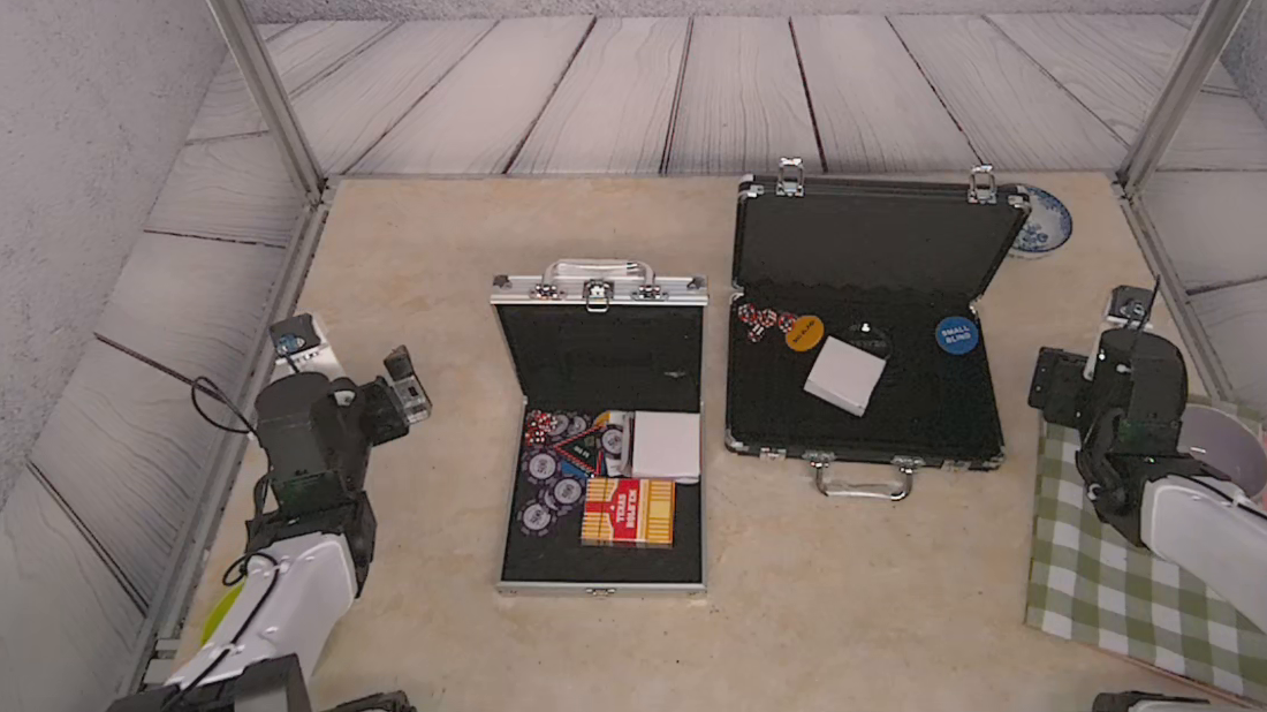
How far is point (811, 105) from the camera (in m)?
1.183
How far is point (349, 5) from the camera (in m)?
1.060
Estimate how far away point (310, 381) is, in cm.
69.4
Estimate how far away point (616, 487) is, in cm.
89.8
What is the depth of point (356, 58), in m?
1.123
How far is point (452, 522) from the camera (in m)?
0.915
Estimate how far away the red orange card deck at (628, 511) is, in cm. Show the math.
Real span ≈ 9.4 cm
Edges: (582, 511), (675, 511)
Span in pixels = 675 − 582 = 93 px
Focal length ≈ 870 px
Distance = focal length × real span ÷ span in pixels = 870 × 9.4 ÷ 93 = 87.9 cm
